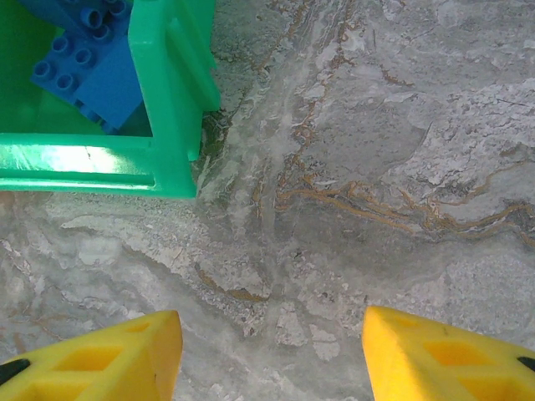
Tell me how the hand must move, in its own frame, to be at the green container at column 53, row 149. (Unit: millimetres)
left: 92mm / up: 33mm / forward: 64mm
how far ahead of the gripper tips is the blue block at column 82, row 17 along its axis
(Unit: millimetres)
110mm
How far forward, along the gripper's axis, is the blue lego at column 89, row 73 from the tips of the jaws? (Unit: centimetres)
11.1cm
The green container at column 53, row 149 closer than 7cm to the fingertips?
no
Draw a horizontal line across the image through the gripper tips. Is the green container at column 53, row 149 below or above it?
above
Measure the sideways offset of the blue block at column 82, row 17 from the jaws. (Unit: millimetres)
left: 91mm
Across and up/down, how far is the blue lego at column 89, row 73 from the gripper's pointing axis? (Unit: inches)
left: 3.7in / up: 2.4in
